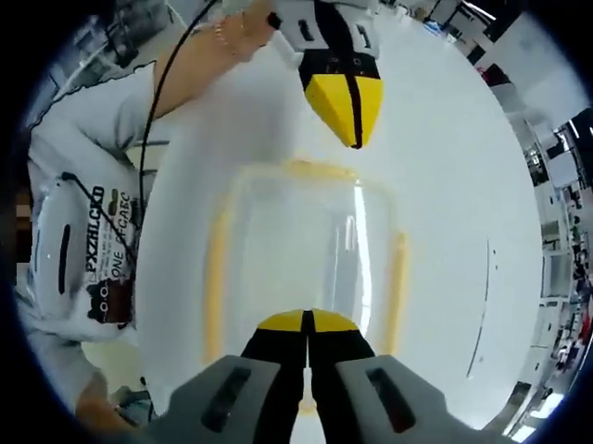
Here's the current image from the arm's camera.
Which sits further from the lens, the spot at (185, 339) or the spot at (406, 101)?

the spot at (406, 101)

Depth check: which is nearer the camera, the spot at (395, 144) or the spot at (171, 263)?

the spot at (171, 263)

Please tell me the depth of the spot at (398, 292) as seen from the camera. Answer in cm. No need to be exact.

about 21 cm

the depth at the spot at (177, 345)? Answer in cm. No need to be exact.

about 16 cm

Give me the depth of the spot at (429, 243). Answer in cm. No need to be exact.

about 23 cm

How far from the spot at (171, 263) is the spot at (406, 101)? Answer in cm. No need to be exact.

about 46 cm

